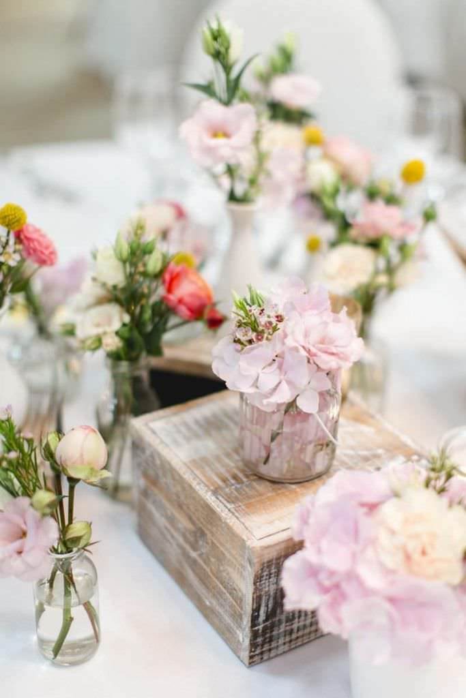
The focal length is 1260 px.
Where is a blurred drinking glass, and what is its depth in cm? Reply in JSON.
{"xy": [147, 114], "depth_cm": 164.6}
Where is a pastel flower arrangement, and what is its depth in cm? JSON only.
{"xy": [288, 377], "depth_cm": 87.1}
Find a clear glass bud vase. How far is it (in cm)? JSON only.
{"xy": [118, 419], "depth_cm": 108.9}
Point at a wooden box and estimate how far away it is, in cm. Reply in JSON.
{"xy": [233, 517], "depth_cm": 90.5}
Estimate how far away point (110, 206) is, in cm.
167.2
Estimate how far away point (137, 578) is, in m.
1.00
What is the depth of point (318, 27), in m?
1.97
